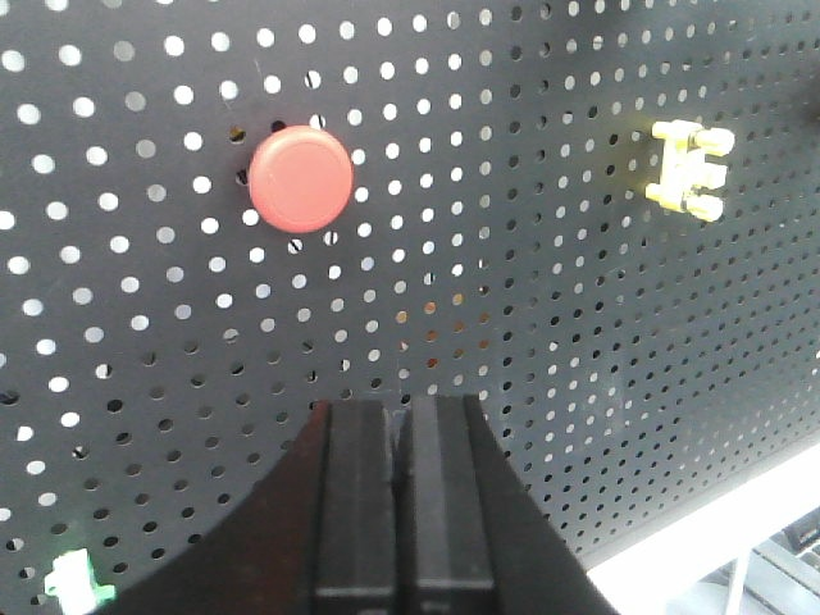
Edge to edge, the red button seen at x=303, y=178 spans 3.9 cm.
